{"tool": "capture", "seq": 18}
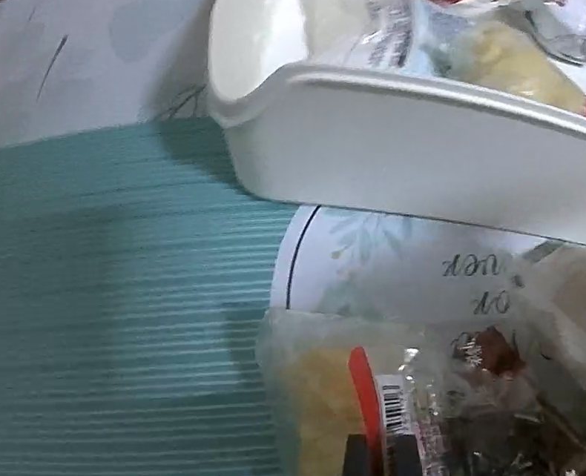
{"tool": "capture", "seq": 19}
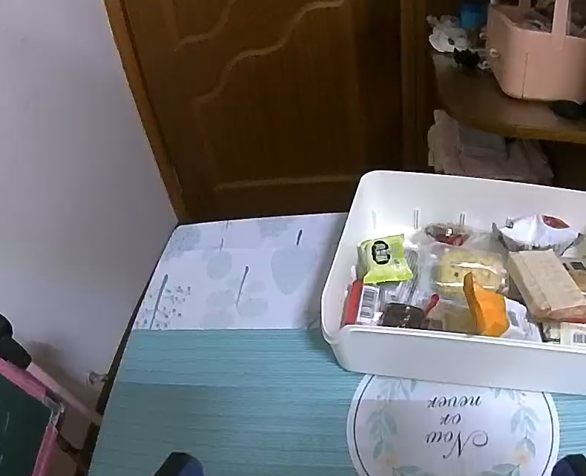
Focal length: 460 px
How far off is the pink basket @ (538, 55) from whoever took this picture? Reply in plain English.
About 27 in.
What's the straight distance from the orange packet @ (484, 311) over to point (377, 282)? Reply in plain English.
About 5 in.
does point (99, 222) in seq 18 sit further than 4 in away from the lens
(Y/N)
Y
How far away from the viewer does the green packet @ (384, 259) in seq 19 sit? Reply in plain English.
About 18 in.
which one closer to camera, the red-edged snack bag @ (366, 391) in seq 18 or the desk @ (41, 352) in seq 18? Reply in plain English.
I'd say the red-edged snack bag.
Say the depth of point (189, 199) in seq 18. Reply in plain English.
It's about 8 in away.
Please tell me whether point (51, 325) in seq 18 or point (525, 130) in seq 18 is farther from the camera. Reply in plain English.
Point (51, 325) in seq 18 is further away.
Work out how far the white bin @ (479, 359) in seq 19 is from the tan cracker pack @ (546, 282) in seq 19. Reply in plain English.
That's roughly 4 in.
